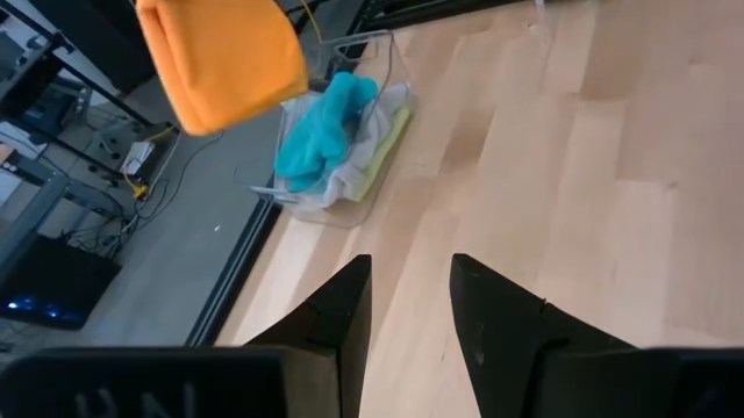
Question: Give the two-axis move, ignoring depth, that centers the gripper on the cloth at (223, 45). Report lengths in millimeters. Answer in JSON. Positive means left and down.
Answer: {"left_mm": 166, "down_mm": -86}

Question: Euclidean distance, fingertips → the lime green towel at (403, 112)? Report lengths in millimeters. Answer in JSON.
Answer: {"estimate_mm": 449}

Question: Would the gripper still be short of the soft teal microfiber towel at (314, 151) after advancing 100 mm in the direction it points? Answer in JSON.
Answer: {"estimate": true}

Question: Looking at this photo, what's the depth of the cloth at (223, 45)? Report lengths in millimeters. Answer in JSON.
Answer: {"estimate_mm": 380}

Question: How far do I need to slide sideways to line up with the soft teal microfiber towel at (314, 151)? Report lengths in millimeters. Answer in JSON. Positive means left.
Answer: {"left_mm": 84}

